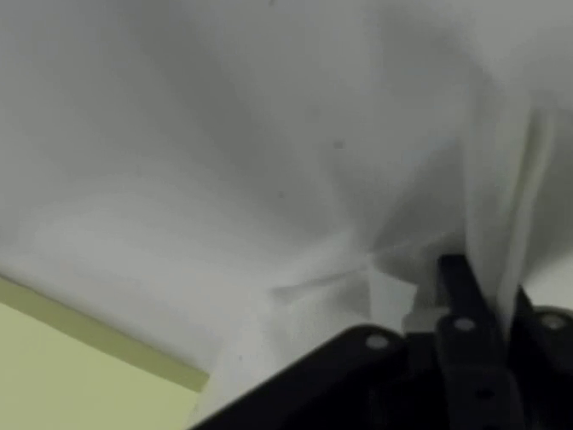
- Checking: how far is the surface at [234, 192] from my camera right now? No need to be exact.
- It's 17 cm away.
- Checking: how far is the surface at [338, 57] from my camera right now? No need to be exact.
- It's 16 cm away.
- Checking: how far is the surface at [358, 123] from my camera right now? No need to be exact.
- It's 16 cm away.
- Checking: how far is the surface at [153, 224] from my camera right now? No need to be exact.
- It's 18 cm away.
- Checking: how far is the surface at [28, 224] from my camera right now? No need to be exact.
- It's 18 cm away.
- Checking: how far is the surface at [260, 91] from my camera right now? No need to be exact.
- It's 16 cm away.
